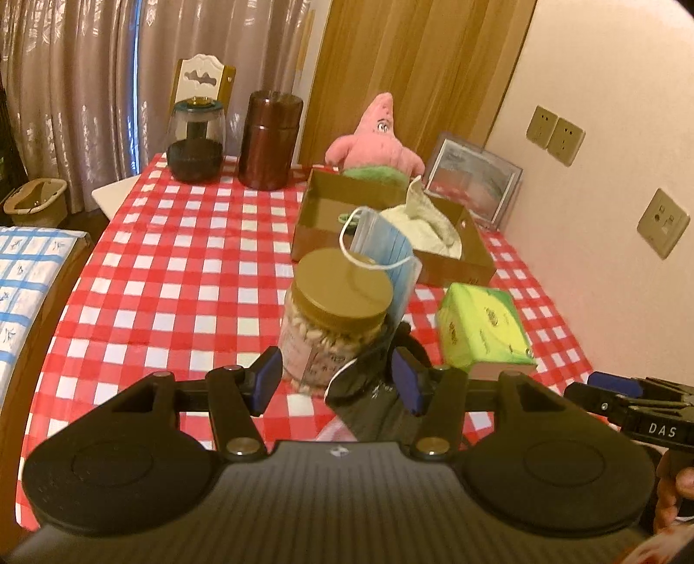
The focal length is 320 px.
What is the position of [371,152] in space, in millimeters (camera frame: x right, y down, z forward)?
(71, -252, 638)

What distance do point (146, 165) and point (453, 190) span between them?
1.564 m

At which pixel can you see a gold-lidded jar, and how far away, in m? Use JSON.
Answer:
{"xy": [336, 313], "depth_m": 0.265}

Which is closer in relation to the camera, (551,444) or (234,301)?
(551,444)

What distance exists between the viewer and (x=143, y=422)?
6.0 centimetres

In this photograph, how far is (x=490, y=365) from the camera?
0.326 metres

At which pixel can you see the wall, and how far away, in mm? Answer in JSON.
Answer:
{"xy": [607, 217], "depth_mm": 441}

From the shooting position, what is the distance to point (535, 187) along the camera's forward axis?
63.6 centimetres

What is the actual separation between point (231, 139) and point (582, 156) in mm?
1520

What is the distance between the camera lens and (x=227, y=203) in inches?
22.91

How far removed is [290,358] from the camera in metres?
0.321

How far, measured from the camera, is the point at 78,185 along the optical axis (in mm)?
1416

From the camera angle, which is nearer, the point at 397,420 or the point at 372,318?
the point at 372,318

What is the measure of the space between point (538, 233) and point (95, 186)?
210.1 centimetres

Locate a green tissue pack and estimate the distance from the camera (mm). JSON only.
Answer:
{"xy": [482, 326], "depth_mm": 357}

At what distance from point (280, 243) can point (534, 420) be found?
0.499 m

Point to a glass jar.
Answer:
(195, 139)

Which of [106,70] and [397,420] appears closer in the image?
[397,420]

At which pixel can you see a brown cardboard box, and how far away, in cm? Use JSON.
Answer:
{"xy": [455, 264], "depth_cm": 49.0}

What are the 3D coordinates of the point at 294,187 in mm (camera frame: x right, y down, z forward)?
(-93, -188, 682)

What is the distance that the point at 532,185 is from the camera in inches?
25.37

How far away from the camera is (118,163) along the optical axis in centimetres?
138.7

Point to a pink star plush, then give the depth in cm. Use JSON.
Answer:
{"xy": [375, 143], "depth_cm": 64.0}
